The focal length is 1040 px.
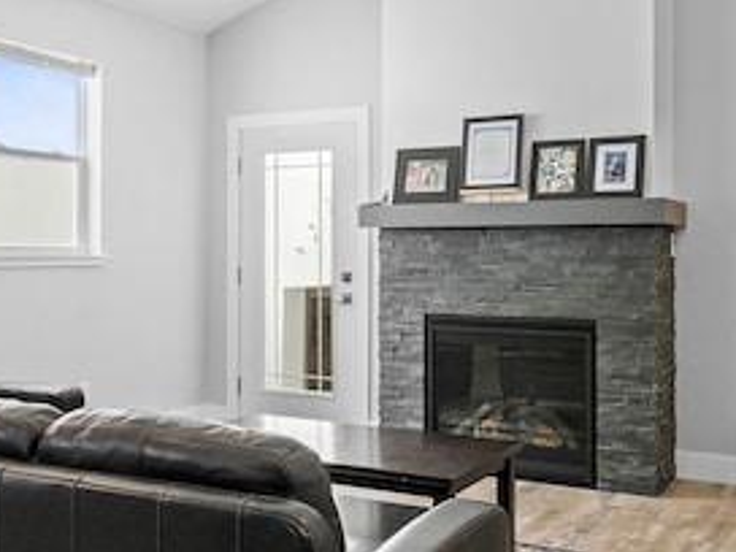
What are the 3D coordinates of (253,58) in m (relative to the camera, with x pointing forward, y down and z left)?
(6.65, -1.40, 0.75)

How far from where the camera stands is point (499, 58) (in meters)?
5.30

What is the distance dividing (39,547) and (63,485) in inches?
5.2

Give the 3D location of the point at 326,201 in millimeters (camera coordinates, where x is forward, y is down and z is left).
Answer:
(6421, -461, 265)

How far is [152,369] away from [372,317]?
1407mm

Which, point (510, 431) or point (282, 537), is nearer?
point (282, 537)

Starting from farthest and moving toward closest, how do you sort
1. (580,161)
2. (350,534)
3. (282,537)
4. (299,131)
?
(299,131), (580,161), (350,534), (282,537)

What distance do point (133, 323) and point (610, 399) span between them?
2861 millimetres

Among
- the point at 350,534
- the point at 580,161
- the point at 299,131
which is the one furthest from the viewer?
the point at 299,131

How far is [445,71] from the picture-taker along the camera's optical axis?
5.44 m

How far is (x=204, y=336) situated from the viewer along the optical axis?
270 inches

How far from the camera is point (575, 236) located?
5083 millimetres

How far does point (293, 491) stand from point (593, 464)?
3.62 metres

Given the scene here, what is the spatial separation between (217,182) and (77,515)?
16.7 feet

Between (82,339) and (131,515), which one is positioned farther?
(82,339)

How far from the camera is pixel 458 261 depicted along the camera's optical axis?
17.6 feet

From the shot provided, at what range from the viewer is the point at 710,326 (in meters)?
5.24

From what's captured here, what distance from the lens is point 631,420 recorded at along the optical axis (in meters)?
4.99

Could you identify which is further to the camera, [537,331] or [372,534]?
[537,331]

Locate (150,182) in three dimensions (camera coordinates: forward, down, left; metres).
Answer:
(6.38, -0.58, 1.36)

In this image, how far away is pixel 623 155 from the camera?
4.98 meters

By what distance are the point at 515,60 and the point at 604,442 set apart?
1925 millimetres

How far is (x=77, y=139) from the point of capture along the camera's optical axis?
19.5 ft
